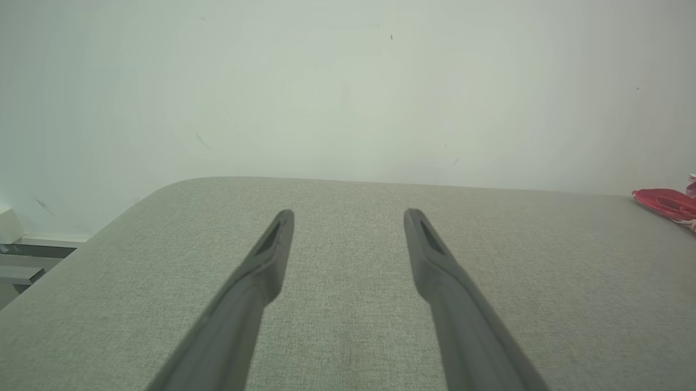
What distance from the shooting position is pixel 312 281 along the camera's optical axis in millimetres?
262

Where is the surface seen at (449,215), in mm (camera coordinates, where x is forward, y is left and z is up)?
(381, -142, -28)

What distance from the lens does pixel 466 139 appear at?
0.636 metres

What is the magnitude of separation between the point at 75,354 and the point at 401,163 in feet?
1.988

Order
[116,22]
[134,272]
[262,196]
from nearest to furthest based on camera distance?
[134,272] < [262,196] < [116,22]

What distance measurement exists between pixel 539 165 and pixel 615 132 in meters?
0.188

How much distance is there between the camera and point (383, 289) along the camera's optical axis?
0.839 ft

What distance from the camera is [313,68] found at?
0.571m

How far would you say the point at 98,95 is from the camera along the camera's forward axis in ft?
1.881

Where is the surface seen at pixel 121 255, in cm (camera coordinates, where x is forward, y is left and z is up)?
(29.2, 25.2, -6.6)

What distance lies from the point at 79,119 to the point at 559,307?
35.99 inches

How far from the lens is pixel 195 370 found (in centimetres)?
5.1

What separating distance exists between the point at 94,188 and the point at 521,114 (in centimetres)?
103.3

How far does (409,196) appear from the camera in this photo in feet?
1.431

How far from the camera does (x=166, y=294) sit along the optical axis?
0.793ft

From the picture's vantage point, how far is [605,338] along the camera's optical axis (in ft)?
0.720

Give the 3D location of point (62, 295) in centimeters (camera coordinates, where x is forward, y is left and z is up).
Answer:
(24.1, 27.3, -9.5)

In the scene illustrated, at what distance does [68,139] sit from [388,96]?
73.8cm

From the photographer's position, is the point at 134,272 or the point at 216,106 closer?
the point at 134,272

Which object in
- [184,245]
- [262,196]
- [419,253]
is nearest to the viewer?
[419,253]

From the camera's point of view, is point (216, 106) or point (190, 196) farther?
point (216, 106)

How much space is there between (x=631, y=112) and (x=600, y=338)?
672 millimetres
